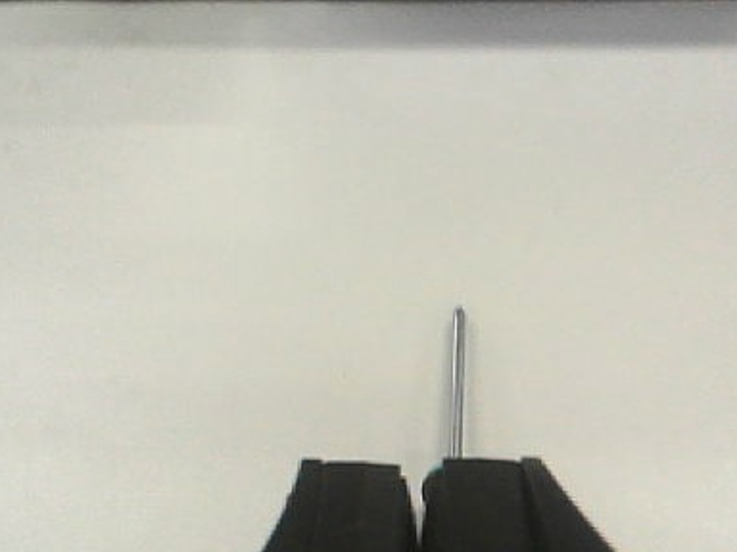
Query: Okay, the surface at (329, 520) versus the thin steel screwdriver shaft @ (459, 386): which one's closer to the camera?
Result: the surface at (329, 520)
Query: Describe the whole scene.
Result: The view looks onto a plain, off-white surface with a greyish band along the top edge. Two dark gripper jaws sit at the bottom, and a thin, shiny metal shaft extends upward from behind the right one. Nothing else stands out on the surface.
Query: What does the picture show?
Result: A thin metal shaft, like a screwdriver's, sticks out from behind two dark gripper jaws over a plain pale surface.
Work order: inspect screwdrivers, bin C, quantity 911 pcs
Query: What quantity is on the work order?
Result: The work order lists 911 pcs.
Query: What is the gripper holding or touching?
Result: It seems to be at a tool with a thin metal shaft, though the jaws hide most of it, so a firm grip can't be confirmed.
